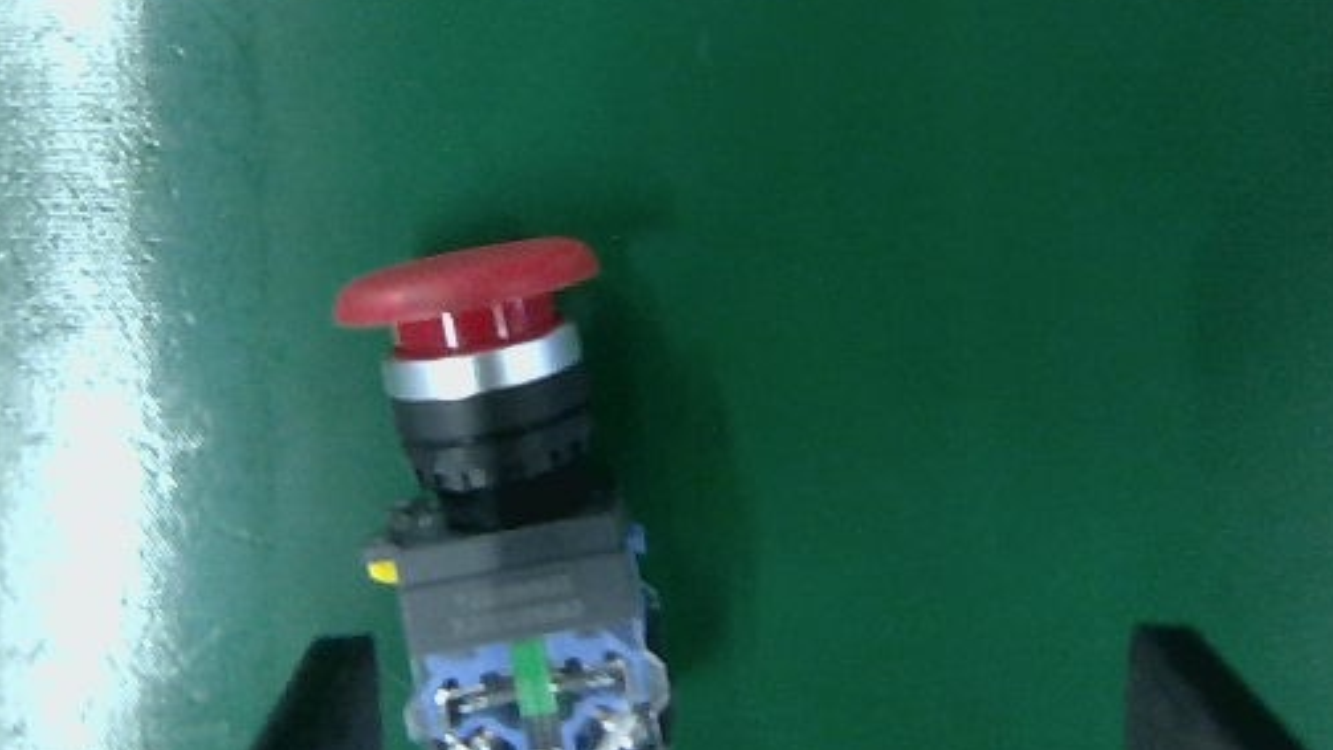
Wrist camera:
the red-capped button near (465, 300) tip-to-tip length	38 mm
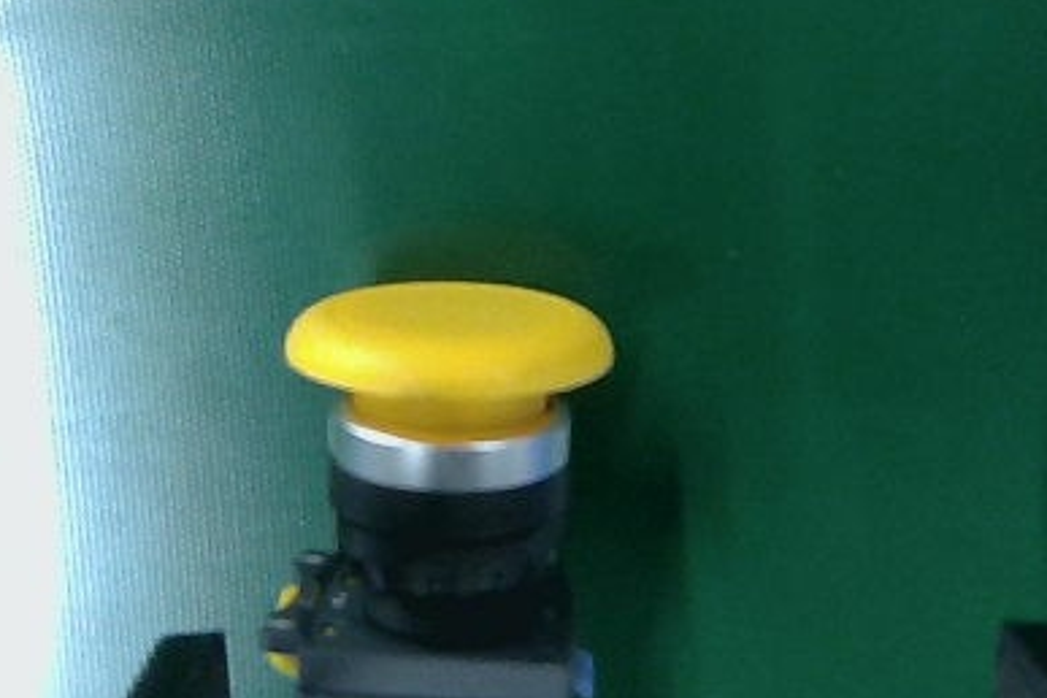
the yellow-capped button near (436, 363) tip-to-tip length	41 mm
